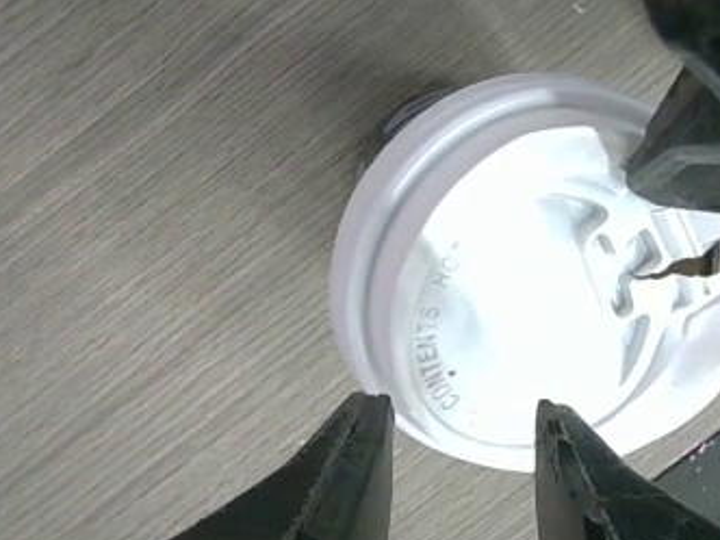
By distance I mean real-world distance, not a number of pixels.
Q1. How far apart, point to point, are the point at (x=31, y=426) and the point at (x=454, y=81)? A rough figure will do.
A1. 0.17 m

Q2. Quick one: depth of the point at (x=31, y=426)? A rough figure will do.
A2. 0.29 m

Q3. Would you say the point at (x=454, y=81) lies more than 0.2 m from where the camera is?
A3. yes

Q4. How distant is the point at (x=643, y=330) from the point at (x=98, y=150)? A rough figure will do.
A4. 0.17 m

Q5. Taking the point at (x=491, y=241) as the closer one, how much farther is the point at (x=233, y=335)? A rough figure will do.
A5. 0.13 m

